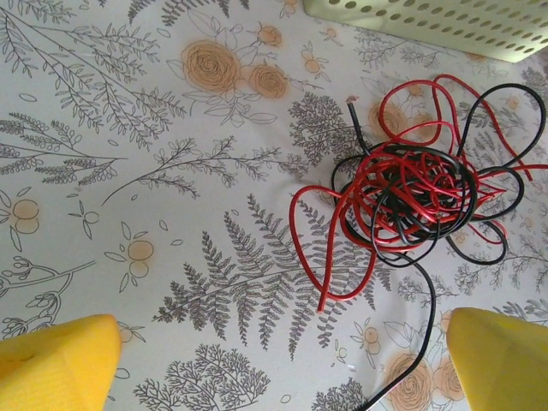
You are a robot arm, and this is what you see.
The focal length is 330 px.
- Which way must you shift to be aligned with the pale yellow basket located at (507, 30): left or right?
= right
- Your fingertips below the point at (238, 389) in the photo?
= no
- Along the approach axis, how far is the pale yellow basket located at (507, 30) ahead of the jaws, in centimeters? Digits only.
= 27.9
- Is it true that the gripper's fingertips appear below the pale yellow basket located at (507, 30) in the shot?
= yes
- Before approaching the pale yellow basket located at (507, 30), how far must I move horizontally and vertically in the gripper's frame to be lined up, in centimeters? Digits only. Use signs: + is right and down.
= 21.1, -8.5
